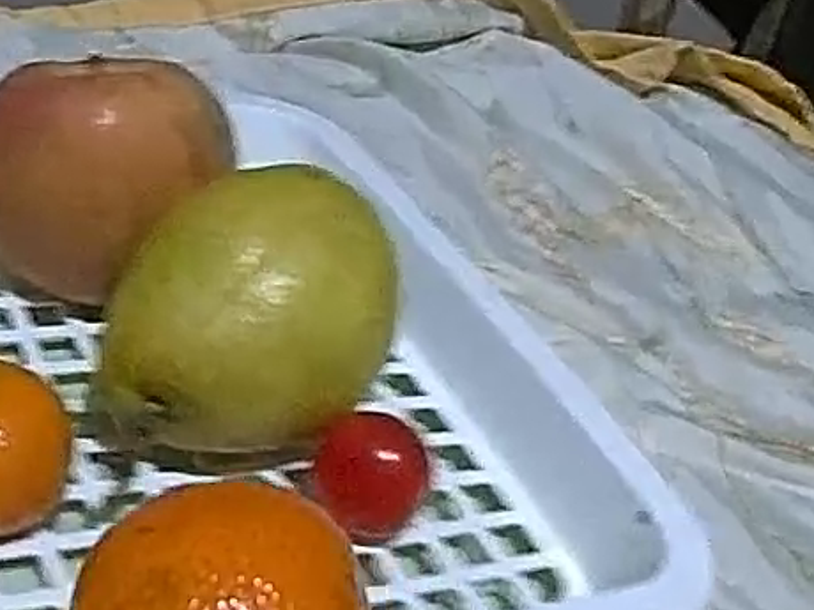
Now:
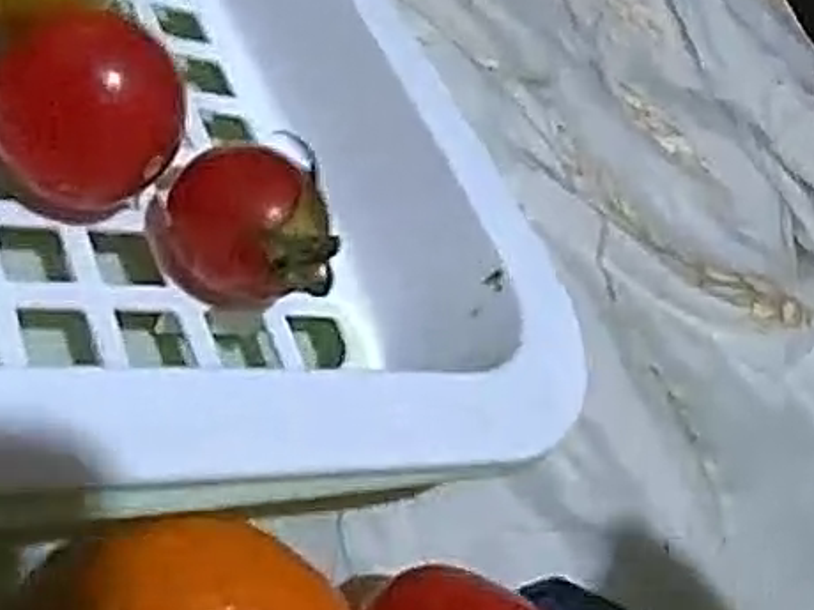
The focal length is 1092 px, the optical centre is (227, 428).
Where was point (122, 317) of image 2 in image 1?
[423, 598]
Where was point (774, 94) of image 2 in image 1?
out of view
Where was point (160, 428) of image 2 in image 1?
out of view
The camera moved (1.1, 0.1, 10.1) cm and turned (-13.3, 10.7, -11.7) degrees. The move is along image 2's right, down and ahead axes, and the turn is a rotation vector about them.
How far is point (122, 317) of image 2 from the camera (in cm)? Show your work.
In image 1: (423, 598)
Lens distortion: small
With the camera's turn undone = (423, 598) rotated by (13.3, -10.7, 11.7) degrees = (205, 358)
Parallax in x = 205 - 122 = 83 px
Pixels from centre = 205 - 227 = -22 px
Depth = (focal length × move right - pixels from centre × move ahead) / parallax = (1092 × 1.1 - (-22) × 10.1) / 83 = (1201.2 - (-222.2)) / 83 = 1423.4 / 83 = 17.1 cm
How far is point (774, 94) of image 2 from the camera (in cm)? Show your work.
In image 1: out of view, so can't triangulate
Estimated depth ≈ 37.6 cm
